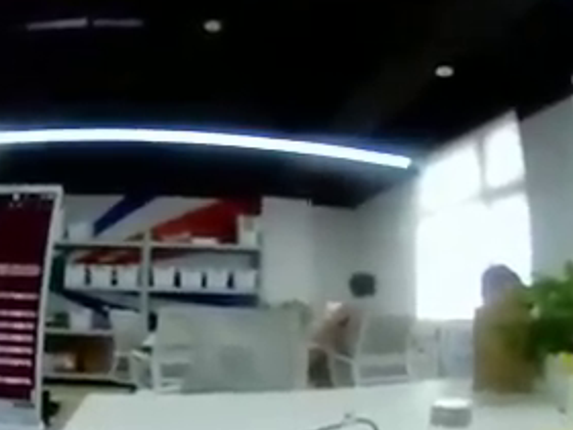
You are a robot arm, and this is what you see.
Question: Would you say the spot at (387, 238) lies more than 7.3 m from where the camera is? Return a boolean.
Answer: False

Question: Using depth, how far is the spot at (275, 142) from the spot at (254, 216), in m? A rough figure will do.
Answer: 1.8

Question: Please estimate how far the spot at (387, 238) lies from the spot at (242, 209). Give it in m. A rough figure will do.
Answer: 1.9

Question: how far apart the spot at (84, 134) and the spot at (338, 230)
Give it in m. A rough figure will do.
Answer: 3.5

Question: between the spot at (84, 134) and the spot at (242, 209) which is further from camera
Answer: spot at (242, 209)

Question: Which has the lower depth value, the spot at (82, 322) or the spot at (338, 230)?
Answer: spot at (82, 322)

